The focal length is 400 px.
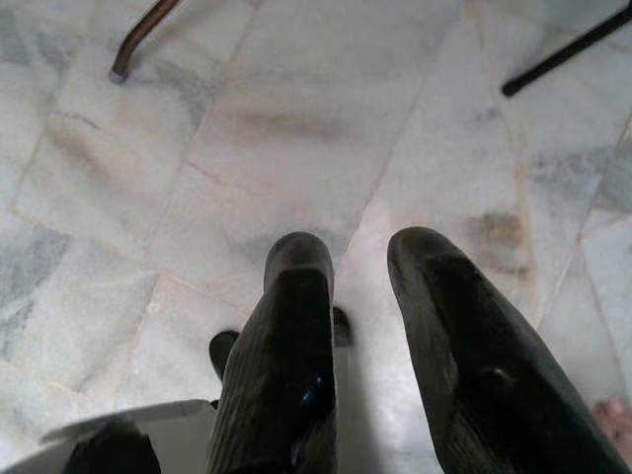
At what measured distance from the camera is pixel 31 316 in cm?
69.3

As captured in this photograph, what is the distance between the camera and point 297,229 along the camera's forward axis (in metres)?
0.653

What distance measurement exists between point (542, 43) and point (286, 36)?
0.426 meters

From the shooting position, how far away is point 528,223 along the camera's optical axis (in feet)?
2.067

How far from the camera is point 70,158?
70.9 cm

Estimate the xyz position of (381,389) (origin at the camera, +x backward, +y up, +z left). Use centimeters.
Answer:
(-62.2, -24.4, -10.1)

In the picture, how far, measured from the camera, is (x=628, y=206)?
0.623 meters

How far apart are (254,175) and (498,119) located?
1.348 ft

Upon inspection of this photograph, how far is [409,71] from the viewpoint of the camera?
66.5 cm

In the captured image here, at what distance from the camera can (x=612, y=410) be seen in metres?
0.598

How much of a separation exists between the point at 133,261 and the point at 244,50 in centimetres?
41.0

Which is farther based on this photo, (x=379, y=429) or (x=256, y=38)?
(x=256, y=38)

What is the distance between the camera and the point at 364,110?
664 millimetres

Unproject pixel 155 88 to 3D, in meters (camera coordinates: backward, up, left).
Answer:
(-0.702, 0.256, 0.286)

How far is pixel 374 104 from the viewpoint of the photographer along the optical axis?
2.179ft

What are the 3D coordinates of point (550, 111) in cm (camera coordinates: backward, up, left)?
(-64.4, 19.8, -37.9)

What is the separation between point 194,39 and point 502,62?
0.529 m

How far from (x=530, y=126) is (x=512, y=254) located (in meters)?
0.210

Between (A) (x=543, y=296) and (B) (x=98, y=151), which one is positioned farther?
(B) (x=98, y=151)

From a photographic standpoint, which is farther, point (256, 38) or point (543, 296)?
point (256, 38)

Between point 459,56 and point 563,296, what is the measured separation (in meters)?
0.421
